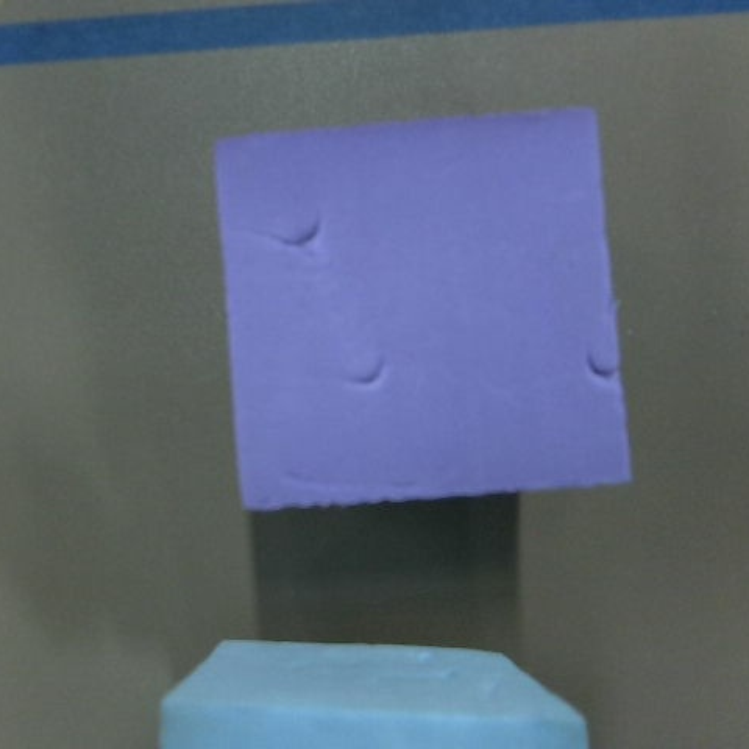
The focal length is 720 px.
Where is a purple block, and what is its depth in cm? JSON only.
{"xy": [417, 312], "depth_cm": 11.3}
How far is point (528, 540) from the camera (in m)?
0.172
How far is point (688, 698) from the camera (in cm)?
17.1
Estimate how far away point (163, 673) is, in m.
0.175
